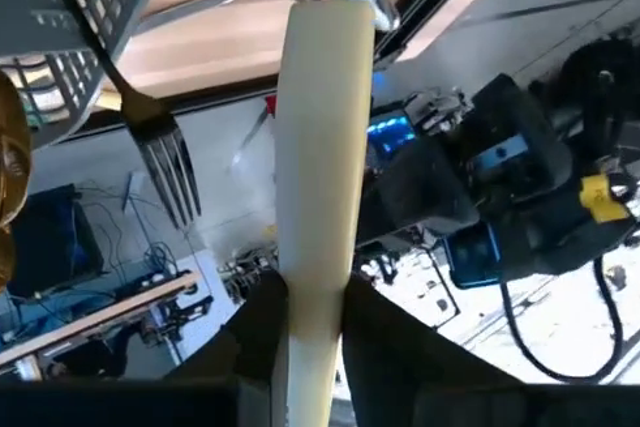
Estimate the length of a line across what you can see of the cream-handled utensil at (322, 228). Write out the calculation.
Actual size ≈ 1.8 cm
Edge pixels: (276, 225), (356, 231)
Apparent size = √((356 − 276)² + (231 − 225)²) = 80 px
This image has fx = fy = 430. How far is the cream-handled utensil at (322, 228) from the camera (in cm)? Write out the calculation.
Distance = focal length × actual size / apparent size = 430 × 1.8 / 80 = 9.7 cm
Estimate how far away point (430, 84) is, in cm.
364.0
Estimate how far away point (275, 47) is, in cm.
51.4
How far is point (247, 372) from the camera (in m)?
0.060
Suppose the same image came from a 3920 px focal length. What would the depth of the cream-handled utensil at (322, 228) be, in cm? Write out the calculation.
Distance = focal length × actual size / apparent size = 3920 × 1.8 / 80 = 88.2 cm
